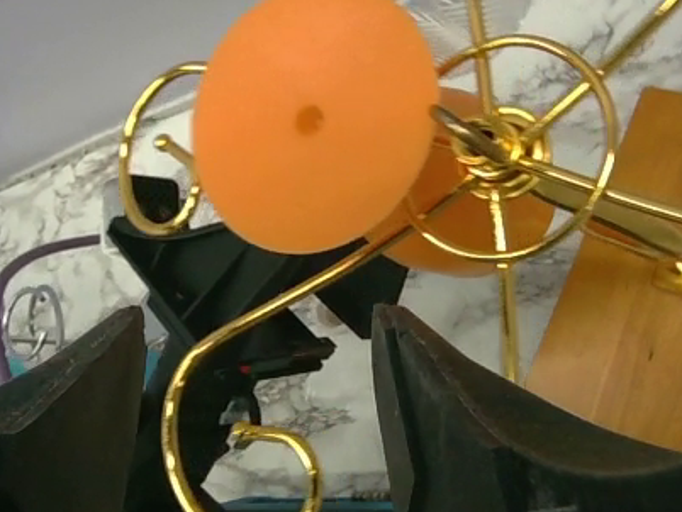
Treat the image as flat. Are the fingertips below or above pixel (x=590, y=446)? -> Above.
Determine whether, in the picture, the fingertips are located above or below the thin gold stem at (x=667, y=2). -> Below.
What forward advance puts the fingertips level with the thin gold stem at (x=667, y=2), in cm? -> 5.0
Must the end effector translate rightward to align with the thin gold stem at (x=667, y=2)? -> Yep.
